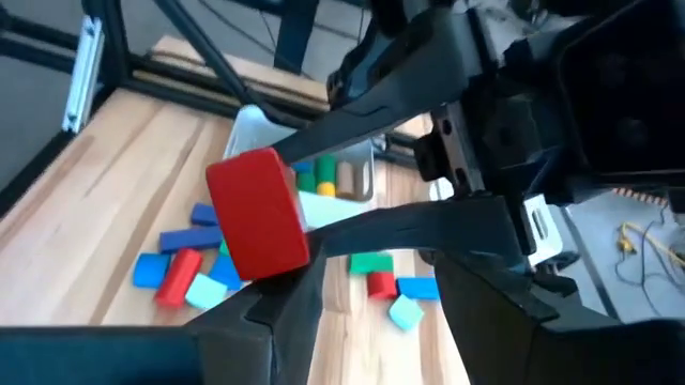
* **camera range to point column 138, row 232:** 0.409m
* **depth margin point column 118, row 306 over point column 484, row 134:** 0.229m
* **depth reading for point column 255, row 178:** 0.068m
* **point column 202, row 289 z distance from camera:** 0.374m
